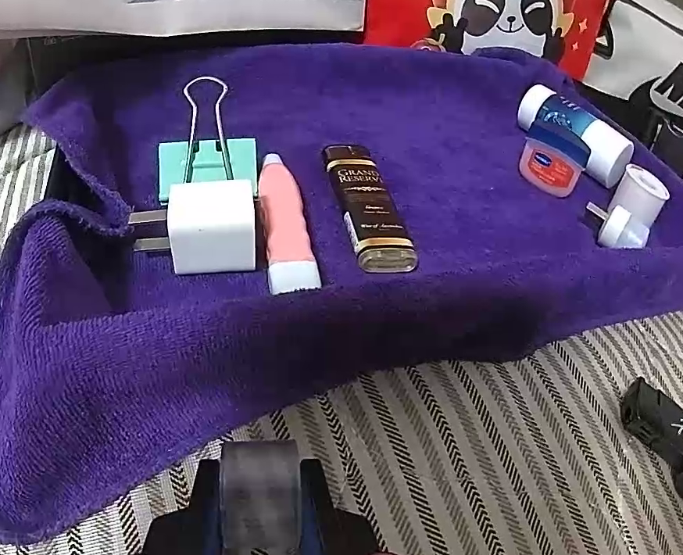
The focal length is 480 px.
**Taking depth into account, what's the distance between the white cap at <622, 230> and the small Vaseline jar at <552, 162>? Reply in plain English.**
The 3D distance between the white cap at <622, 230> and the small Vaseline jar at <552, 162> comes to 5.2 centimeters.

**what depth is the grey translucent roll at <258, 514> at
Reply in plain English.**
Judging by eye, the grey translucent roll at <258, 514> is 10.0 centimeters from the camera.

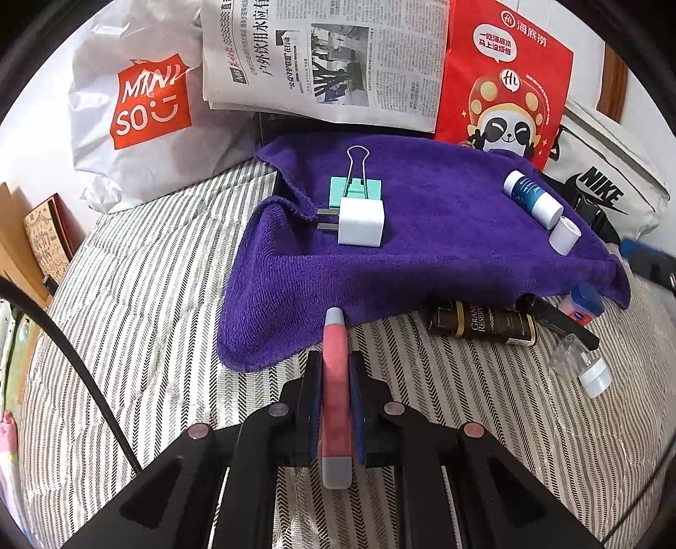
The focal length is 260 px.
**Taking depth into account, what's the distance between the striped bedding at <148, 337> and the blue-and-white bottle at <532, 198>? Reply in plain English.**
The 3D distance between the striped bedding at <148, 337> and the blue-and-white bottle at <532, 198> comes to 36.7 centimeters.

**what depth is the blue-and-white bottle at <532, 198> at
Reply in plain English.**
Judging by eye, the blue-and-white bottle at <532, 198> is 20.8 centimeters from the camera.

